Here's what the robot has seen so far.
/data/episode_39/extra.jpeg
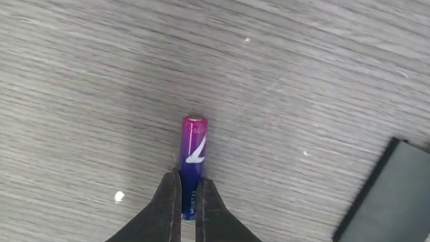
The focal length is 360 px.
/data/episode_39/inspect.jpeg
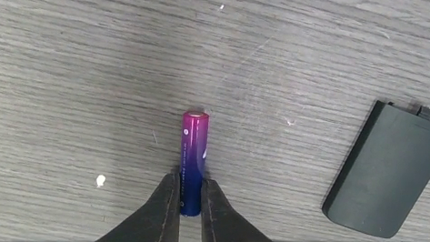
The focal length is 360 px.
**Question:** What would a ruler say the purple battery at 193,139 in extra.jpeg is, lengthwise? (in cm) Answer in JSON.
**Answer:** {"answer_cm": 4}

